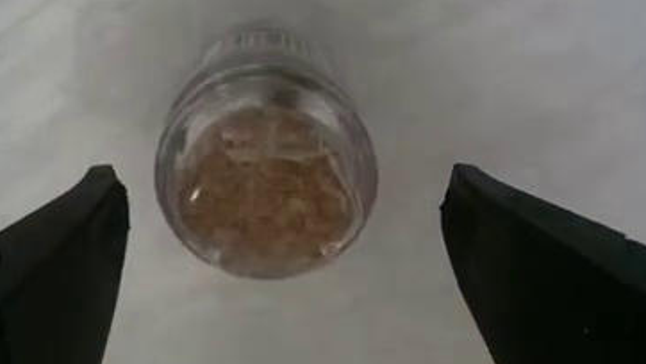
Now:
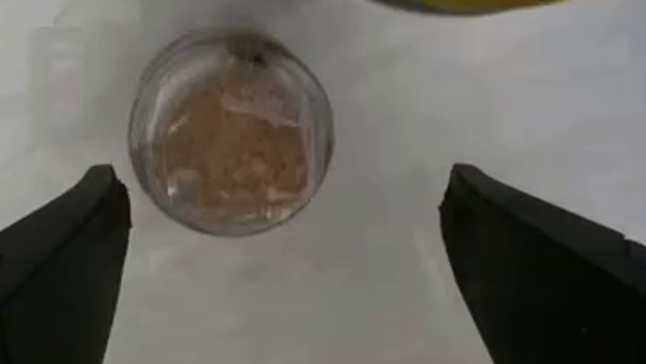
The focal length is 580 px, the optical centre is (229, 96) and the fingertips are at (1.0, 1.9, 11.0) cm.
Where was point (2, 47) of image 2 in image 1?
[70, 45]
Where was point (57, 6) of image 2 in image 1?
out of view
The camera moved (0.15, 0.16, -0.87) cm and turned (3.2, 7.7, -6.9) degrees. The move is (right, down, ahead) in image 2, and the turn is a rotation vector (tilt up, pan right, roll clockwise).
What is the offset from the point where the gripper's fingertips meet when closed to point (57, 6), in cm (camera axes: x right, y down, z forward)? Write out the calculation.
Same point in image 1: out of view, so can't triangulate
Depth ≈ 14.6 cm
Right of the camera = (x − centre x) × depth / focal length = (57 − 229) × 14.6 / 580 = -4.3 cm
Down from the camera = (y − centre y) × depth / focal length = (6 − 96) × 14.6 / 580 = -2.3 cm
From the fingertips = (right, down, depth) − fingertips = (-4.3, -2.3, 14.6) − (1.0, 1.9, 11.0) = (-5.3, -4.2, 3.6) cm
Between the fingers? no
